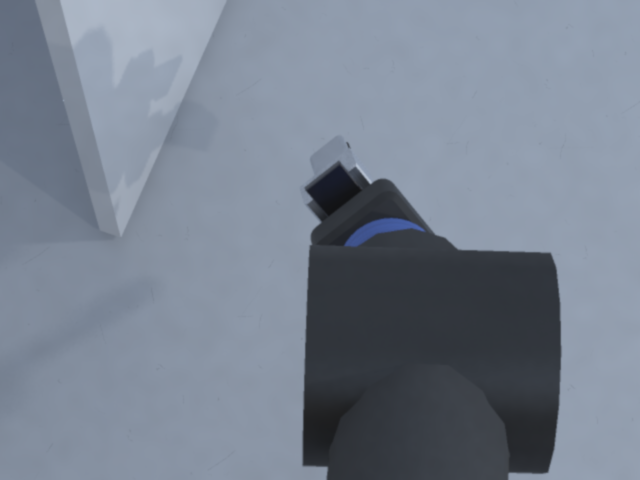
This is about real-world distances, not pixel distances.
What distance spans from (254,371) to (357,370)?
1.184ft

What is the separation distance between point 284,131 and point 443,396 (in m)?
0.453

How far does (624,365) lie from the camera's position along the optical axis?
106.0 centimetres

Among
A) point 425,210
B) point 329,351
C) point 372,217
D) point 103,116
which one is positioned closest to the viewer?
point 329,351

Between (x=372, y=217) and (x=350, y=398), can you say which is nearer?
(x=350, y=398)

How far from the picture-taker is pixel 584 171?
3.638ft

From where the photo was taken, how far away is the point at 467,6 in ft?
3.785

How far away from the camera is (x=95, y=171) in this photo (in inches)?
39.39

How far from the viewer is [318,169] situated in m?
0.957

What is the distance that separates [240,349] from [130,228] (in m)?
0.105

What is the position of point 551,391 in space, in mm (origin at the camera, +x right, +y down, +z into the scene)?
(92, 60, 701)

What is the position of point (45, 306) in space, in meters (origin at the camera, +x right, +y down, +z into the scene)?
(-0.167, 0.040, 1.072)

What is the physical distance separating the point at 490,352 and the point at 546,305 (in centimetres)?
3.1

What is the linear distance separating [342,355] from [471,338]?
52mm

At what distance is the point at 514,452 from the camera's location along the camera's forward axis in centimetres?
71.5

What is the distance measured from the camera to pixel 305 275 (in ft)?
3.546

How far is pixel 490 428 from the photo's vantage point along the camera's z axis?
695 mm

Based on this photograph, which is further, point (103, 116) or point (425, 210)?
point (425, 210)

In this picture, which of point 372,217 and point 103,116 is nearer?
point 372,217

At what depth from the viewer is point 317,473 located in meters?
1.033

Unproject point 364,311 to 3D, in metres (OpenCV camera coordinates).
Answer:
(0.018, 0.029, 0.706)

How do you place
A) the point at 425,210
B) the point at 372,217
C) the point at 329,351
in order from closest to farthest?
the point at 329,351
the point at 372,217
the point at 425,210

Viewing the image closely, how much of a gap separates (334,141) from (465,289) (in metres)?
0.281
